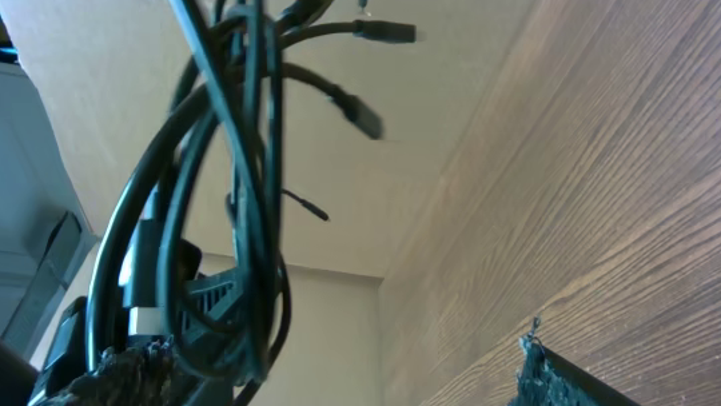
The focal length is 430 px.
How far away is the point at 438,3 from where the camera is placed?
24.15 inches

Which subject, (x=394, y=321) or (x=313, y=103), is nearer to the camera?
(x=313, y=103)

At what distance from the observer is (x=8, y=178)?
2.941 metres

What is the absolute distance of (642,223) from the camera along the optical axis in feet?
1.252

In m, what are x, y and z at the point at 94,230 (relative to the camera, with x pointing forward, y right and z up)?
(1.054, -0.663, -0.068)

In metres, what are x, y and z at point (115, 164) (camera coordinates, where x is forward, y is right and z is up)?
(0.877, -0.505, 0.078)

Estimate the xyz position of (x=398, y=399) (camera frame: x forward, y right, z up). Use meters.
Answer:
(0.938, 0.083, -0.428)

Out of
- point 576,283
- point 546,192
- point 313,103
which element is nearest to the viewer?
point 576,283

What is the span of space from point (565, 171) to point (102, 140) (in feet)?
2.656

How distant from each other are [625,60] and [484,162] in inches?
11.15

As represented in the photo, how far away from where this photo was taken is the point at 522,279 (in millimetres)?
548

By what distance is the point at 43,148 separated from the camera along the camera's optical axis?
2893 millimetres

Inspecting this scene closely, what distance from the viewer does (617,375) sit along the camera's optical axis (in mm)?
386

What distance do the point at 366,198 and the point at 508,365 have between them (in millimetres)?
477

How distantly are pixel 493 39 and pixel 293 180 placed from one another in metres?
0.463

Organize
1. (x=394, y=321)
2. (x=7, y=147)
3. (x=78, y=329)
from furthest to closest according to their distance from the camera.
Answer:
(x=7, y=147)
(x=394, y=321)
(x=78, y=329)

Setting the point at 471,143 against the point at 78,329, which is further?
the point at 471,143

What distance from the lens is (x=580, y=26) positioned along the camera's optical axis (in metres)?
0.503

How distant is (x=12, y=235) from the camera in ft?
10.517

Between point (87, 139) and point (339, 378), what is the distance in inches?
30.44

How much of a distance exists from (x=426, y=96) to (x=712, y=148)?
454 mm

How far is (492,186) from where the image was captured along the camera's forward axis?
659mm

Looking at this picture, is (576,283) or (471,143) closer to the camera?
(576,283)
